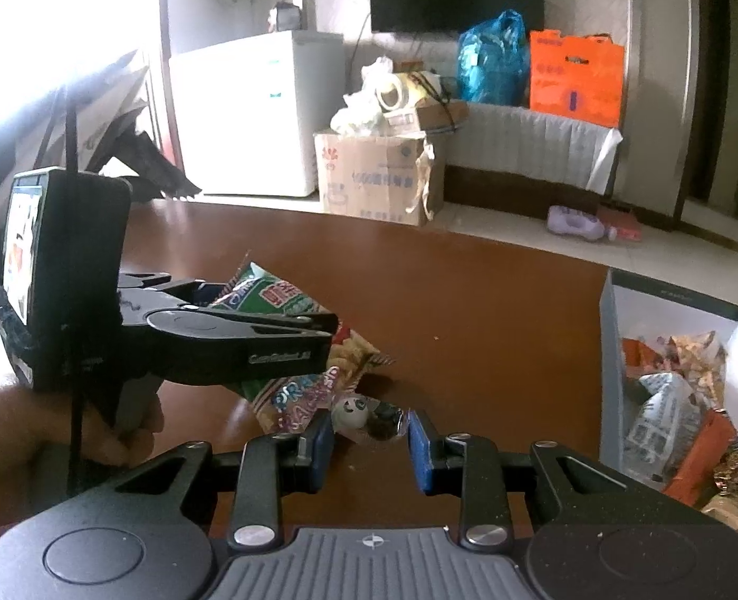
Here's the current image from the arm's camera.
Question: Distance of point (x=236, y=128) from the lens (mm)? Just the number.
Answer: 1829

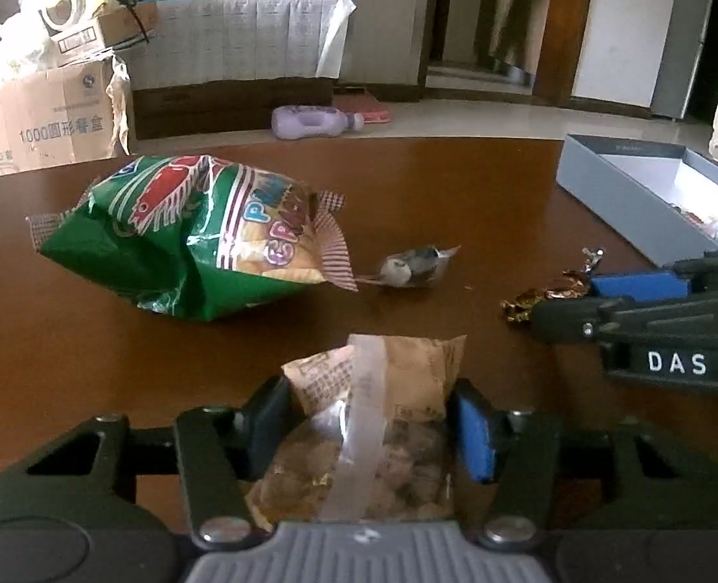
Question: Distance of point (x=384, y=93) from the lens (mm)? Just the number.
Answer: 2112

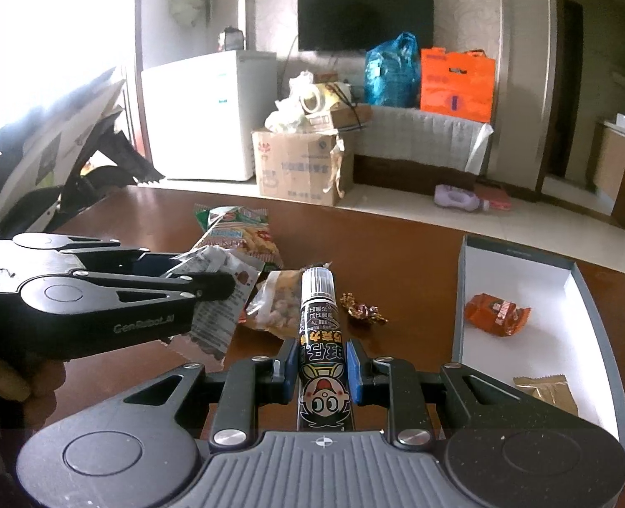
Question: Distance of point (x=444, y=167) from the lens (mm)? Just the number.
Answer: 1631

